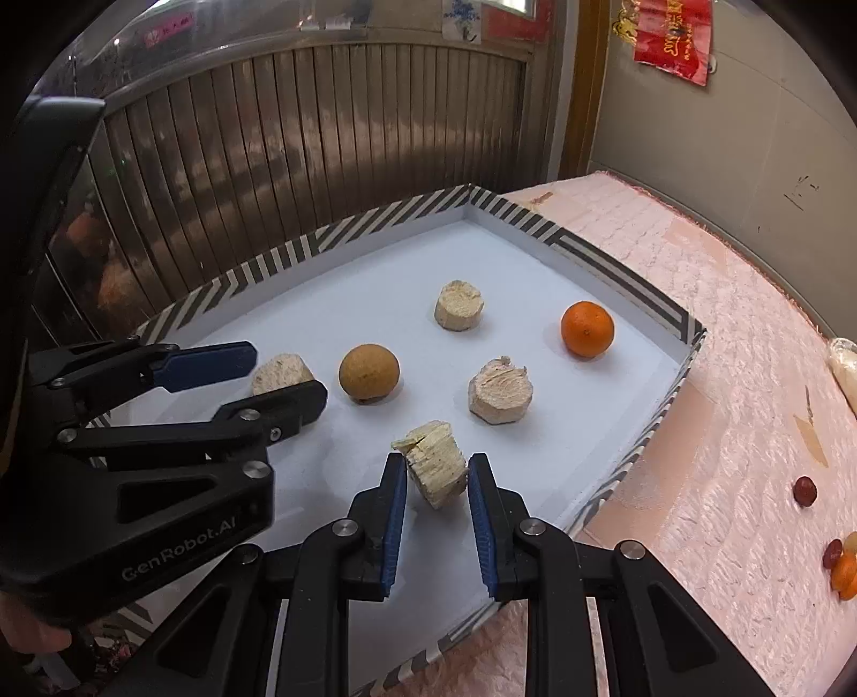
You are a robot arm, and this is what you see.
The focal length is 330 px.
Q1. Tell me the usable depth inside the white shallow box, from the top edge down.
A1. 3.1 centimeters

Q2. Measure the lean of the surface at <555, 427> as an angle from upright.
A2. 90 degrees

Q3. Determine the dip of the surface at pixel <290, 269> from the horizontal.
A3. 89 degrees

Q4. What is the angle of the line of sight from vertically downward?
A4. 43 degrees

